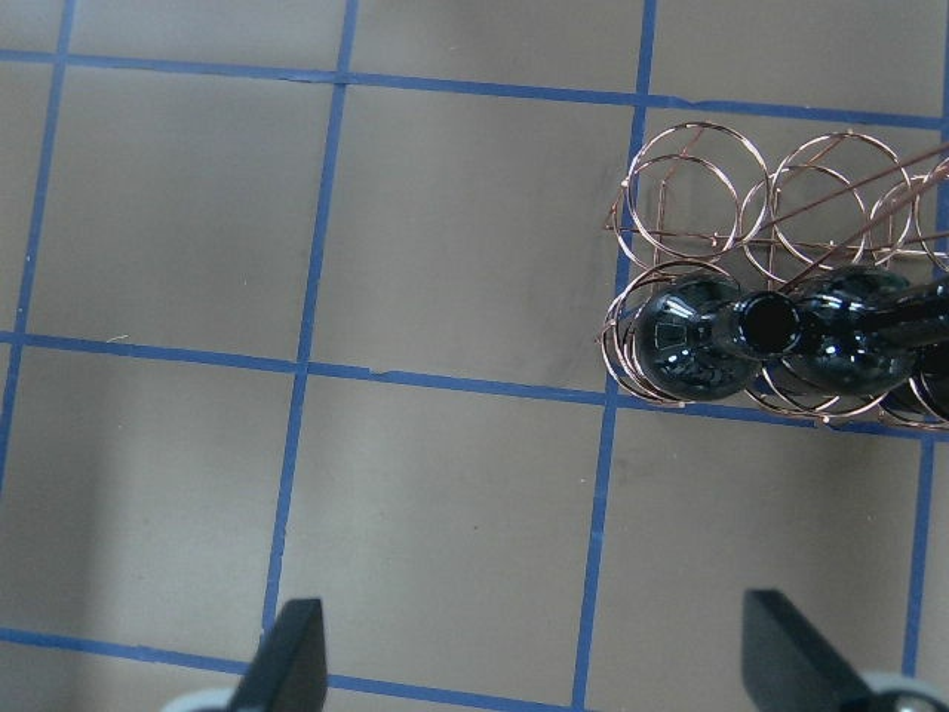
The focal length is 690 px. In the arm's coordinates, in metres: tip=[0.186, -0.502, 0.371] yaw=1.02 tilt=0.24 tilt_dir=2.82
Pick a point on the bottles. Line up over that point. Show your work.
Bottles: at (697, 341)
Where the gripper would land: (523, 487)
Offset right in the picture ≈ 0.089 m
Offset up in the picture ≈ 0.083 m
Picture right, in the arm's axes = (cos(yaw), sin(yaw)) = (cos(1.02), sin(1.02)) = (0.523, 0.852)
Picture up, in the arm's axes = (-sin(yaw), cos(yaw)) = (-0.852, 0.523)
Move = offset right · picture right + offset up · picture up = 0.089 · (0.523, 0.852) + 0.083 · (-0.852, 0.523) = (-0.024, 0.119) m
Goal = tip + move = (0.186, -0.502) + (-0.024, 0.119) = (0.162, -0.383) m
Length of the move = √((-0.024)² + 0.119²) = 0.121 m
Already lined up (within 0.02 m)? 0.121 ≥ 0.02, so no
